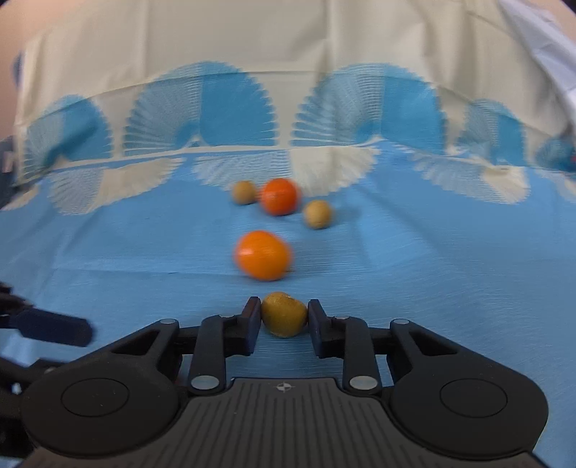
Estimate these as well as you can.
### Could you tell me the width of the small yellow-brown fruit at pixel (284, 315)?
2.4cm

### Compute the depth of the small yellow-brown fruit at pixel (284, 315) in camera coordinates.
12.8cm

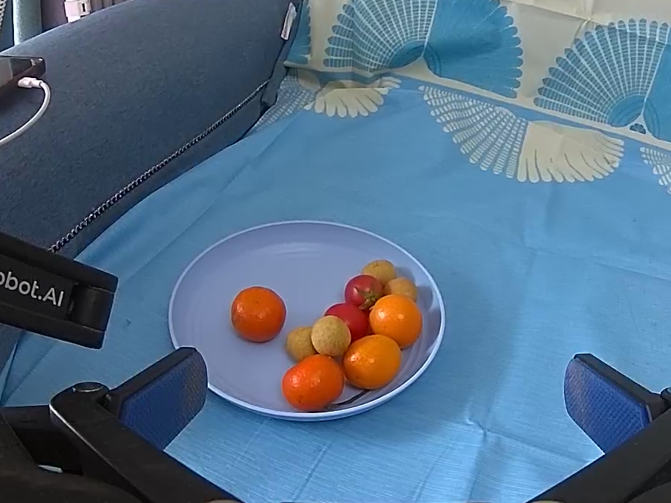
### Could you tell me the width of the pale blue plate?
19.1cm

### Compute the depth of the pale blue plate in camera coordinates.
43.9cm

